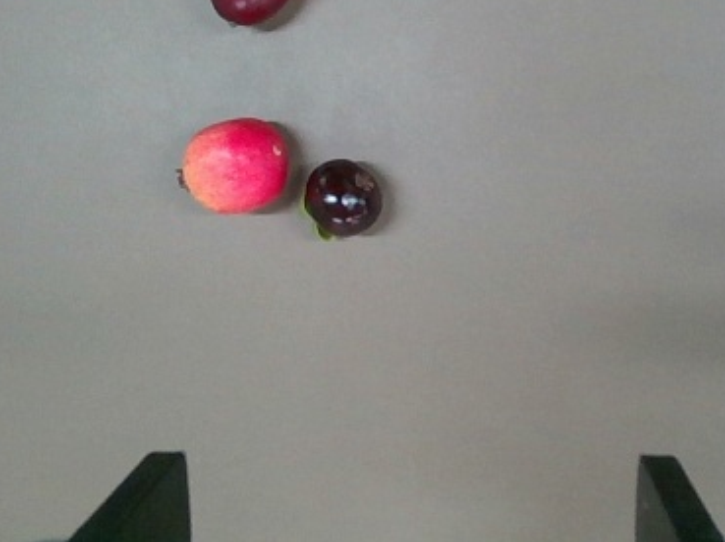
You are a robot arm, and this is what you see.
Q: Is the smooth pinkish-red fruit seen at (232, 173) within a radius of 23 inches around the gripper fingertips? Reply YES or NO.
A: YES
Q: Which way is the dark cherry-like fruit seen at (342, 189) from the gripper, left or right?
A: left
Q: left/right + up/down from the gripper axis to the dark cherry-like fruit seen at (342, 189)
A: left by 8.0 centimeters, up by 3.9 centimeters
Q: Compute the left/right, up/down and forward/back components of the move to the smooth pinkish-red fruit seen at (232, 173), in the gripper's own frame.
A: left by 16.0 centimeters, up by 5.1 centimeters, forward by 40.9 centimeters
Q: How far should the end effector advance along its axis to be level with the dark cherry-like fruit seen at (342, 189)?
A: 42.0 centimeters
